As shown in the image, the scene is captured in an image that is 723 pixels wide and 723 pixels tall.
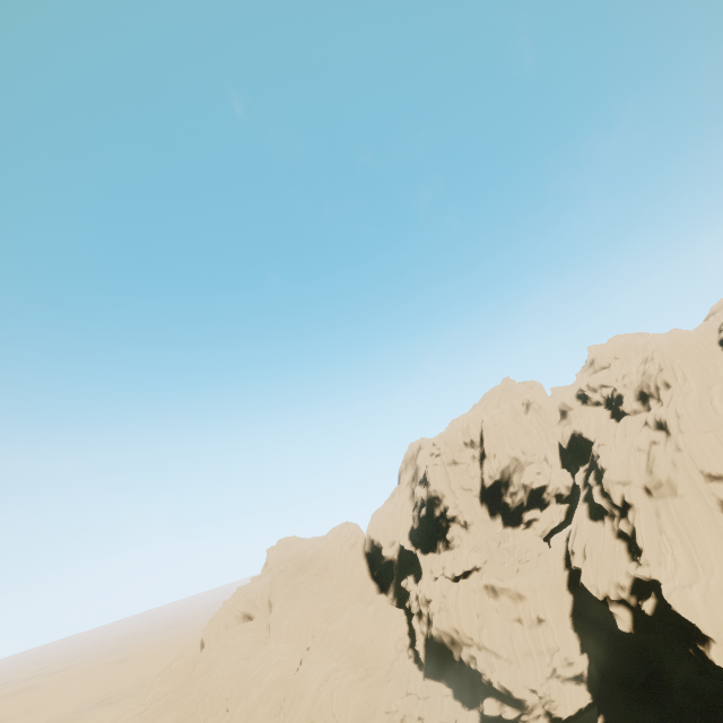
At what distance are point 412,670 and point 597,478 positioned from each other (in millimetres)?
38184

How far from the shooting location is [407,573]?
63.9m

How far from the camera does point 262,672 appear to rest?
179ft

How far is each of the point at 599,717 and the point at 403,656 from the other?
2679 cm

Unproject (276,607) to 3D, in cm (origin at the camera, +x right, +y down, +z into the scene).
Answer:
(-1619, 4664, 6862)

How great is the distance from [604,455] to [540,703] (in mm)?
30074

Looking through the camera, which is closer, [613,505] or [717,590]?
[717,590]

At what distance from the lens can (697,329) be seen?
52062mm

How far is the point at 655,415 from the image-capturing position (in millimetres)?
44875

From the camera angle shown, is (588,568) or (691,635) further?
(588,568)

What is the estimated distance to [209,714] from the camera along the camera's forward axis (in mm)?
51625

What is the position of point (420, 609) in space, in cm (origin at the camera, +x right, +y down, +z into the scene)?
(883, 3693, 5384)

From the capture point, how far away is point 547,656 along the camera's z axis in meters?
42.6

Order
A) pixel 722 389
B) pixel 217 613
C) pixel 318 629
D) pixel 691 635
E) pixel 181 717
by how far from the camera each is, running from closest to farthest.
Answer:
pixel 691 635 < pixel 722 389 < pixel 181 717 < pixel 318 629 < pixel 217 613

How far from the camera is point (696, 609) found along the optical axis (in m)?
29.8

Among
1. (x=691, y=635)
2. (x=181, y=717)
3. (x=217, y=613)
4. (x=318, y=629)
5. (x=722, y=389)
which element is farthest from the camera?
(x=217, y=613)

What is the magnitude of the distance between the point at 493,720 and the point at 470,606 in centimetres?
1233

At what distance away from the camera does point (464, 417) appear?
6034 cm

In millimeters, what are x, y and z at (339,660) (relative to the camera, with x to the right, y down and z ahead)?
(-3380, 45848, 55469)

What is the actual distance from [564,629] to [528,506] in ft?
60.4

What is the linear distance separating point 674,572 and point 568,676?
19235 millimetres

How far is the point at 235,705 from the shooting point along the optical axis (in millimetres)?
50688

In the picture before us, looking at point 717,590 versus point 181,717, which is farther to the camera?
point 181,717
